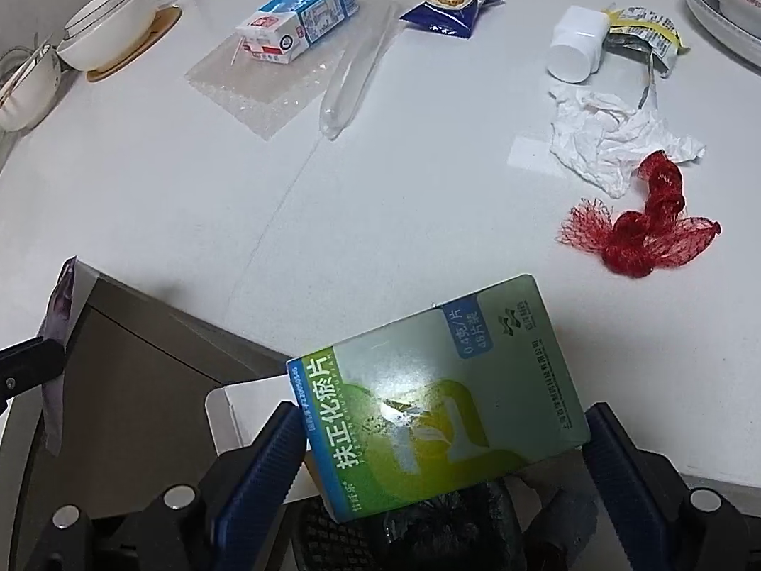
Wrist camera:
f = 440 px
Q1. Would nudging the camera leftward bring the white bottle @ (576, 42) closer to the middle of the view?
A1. no

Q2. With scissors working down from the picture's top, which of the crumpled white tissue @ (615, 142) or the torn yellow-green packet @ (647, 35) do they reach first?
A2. the torn yellow-green packet

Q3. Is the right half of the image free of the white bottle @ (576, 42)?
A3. no

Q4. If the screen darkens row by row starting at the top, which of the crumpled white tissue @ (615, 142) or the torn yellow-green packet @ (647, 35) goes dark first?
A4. the torn yellow-green packet

